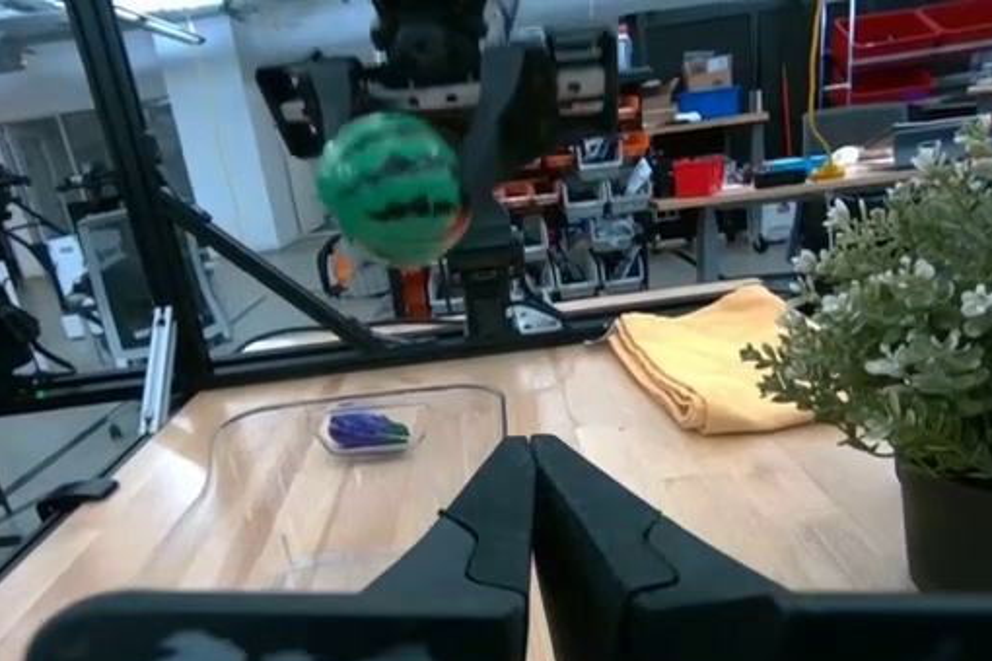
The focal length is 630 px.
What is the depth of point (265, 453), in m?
0.559
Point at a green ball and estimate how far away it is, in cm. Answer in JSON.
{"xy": [388, 177], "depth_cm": 23.9}
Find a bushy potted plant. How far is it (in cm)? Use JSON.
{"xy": [926, 356], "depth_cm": 22.9}
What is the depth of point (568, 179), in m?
2.006
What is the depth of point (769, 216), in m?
3.493
